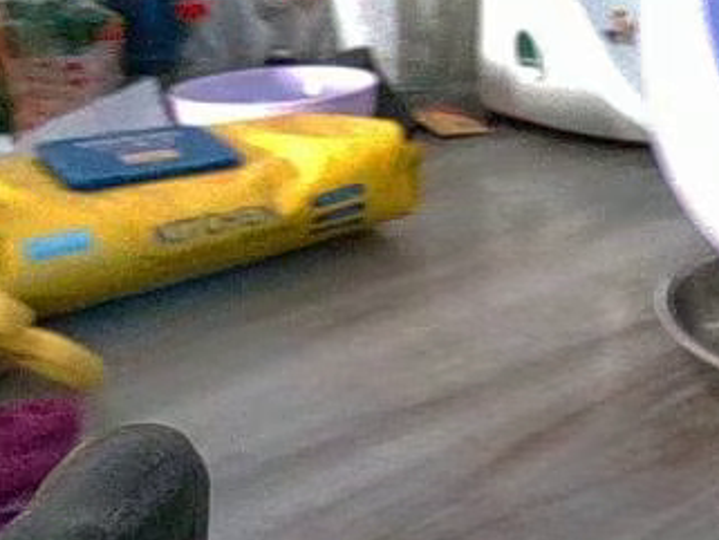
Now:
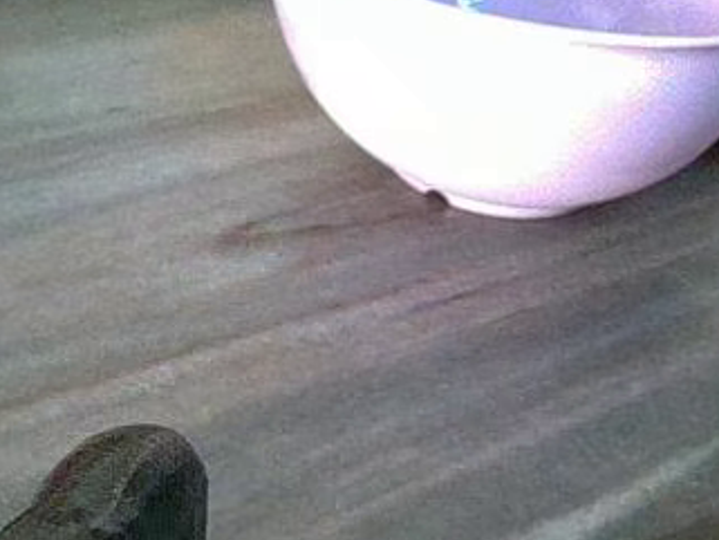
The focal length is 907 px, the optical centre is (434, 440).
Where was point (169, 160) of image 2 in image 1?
[280, 500]
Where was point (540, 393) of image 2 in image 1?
out of view
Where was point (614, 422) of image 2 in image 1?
out of view
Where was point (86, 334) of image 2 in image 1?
out of view
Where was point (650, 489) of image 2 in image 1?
out of view
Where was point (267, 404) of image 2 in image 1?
out of view
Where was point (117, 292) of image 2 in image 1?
out of view
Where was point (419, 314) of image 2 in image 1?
out of view
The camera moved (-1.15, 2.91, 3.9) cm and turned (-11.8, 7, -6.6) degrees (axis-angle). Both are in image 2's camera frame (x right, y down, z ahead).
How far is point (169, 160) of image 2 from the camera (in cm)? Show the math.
In image 1: (280, 500)
Lens distortion: small
Corrected for the turn = (280, 500) rotated by (11.8, -7, 6.6) degrees = (166, 286)
Parallax in y = 286 - 160 = 126 px
Pixels from centre = 286 - 440 = -154 px
Depth = (focal length × move down - pixels from centre × move ahead) / parallax = (907 × 2.91 - (-154) × 3.9) / 126 = (2639.37 - (-600.6)) / 126 = 3239.97 / 126 = 25.7 cm
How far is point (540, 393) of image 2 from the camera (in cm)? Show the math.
In image 1: out of view, so can't triangulate
Depth ≈ 19.8 cm
